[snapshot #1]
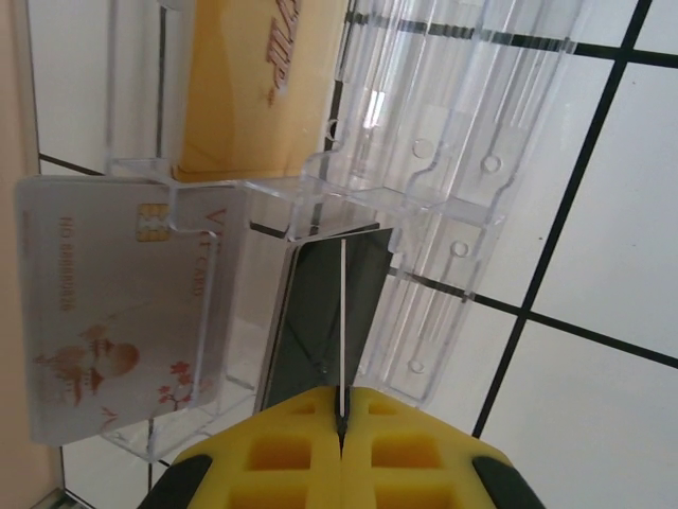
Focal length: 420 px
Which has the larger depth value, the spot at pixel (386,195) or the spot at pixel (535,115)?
spot at pixel (386,195)
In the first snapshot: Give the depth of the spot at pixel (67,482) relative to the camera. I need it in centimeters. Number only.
36.8
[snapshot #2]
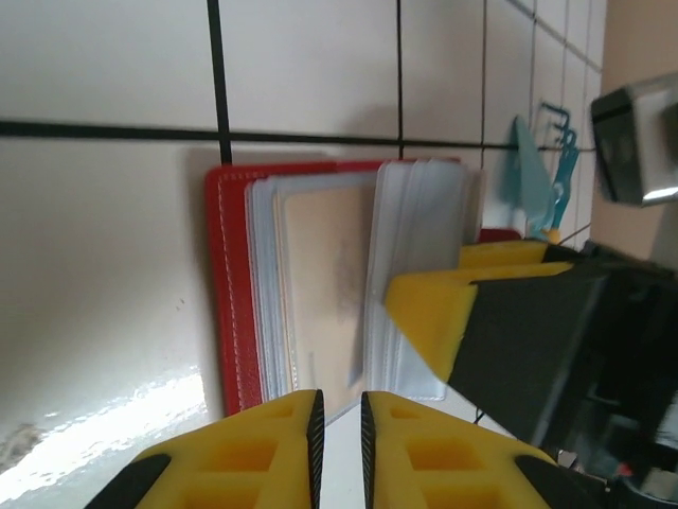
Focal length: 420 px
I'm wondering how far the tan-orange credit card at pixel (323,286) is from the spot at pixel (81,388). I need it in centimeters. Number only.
8.0
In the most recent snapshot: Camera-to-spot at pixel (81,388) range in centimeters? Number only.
10.3
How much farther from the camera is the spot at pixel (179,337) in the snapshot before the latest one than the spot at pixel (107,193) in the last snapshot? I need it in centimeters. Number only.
3.4
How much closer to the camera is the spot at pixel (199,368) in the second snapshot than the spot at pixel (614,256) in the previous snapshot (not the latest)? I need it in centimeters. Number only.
2.8
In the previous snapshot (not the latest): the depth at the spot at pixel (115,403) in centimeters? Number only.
13.3
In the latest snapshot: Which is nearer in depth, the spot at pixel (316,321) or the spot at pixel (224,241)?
spot at pixel (224,241)
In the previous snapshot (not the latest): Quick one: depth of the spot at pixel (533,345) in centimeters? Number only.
17.7
